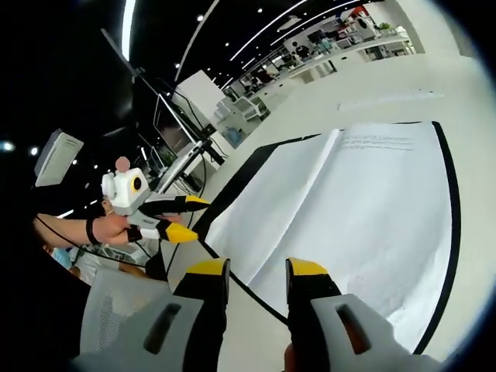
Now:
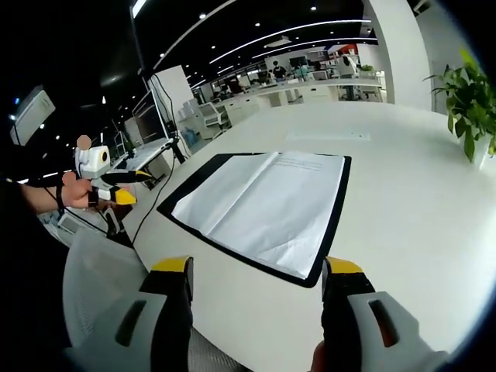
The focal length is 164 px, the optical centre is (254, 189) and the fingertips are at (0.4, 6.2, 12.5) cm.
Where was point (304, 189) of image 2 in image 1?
[400, 181]
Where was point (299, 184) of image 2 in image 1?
[390, 174]
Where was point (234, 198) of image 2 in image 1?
[292, 208]
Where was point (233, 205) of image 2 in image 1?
[293, 221]
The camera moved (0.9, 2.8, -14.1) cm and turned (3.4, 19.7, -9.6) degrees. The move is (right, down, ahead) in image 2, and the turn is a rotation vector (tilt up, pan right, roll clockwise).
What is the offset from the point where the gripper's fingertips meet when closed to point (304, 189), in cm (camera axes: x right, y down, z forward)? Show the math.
In image 1: (400, 181)
Lens distortion: too large to triangulate
Depth: about 30.4 cm
Right of the camera: about 9.5 cm
Down from the camera: about 0.0 cm
Offset = (right, down, depth) - fingertips = (9.5, 0.0, 30.4) - (0.4, 6.2, 12.5) = (9.1, -6.2, 17.9) cm
Is that point where the fingertips would close? no
